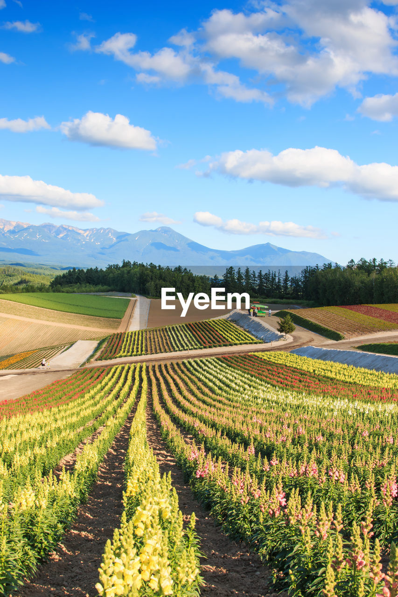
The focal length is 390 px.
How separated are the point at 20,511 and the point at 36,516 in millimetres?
380

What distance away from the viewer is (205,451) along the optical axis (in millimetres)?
15375

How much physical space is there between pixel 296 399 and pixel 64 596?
20570 mm

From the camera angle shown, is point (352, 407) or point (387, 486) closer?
point (387, 486)

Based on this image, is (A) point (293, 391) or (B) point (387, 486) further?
(A) point (293, 391)

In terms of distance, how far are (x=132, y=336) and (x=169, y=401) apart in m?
38.2

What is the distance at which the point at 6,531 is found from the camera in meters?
7.00

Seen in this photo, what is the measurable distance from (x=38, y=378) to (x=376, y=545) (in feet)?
135

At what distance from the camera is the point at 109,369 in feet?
141

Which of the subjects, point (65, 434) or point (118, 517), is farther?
point (65, 434)

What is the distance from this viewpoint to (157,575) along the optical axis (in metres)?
4.63

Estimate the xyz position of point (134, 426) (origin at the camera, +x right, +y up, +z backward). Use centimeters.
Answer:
(-279, -553, -1666)

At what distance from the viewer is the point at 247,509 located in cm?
827

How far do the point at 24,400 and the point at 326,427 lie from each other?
21.8 m

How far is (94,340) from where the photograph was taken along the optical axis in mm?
66188

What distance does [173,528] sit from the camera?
20.6ft

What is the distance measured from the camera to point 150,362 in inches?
1901

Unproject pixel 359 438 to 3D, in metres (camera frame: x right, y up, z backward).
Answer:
(5.80, -5.08, -14.03)

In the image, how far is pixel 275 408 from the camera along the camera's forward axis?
22562mm

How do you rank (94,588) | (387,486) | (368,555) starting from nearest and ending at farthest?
(368,555), (94,588), (387,486)

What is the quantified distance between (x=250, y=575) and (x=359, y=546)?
3.17 m

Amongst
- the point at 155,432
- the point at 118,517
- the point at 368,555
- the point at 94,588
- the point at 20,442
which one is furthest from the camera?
the point at 155,432

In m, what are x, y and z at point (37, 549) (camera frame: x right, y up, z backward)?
(-3.12, -4.84, -7.46)
